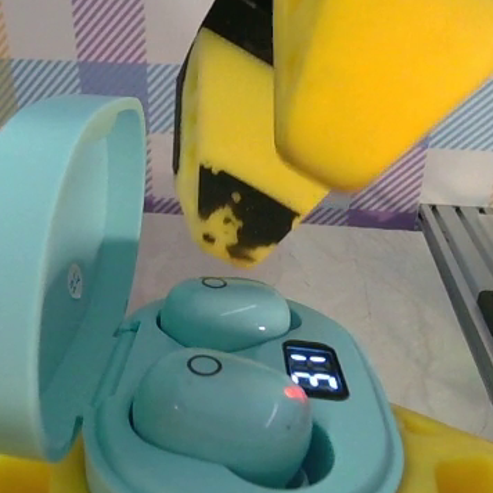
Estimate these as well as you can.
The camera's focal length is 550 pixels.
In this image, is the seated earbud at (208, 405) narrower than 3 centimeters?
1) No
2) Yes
2
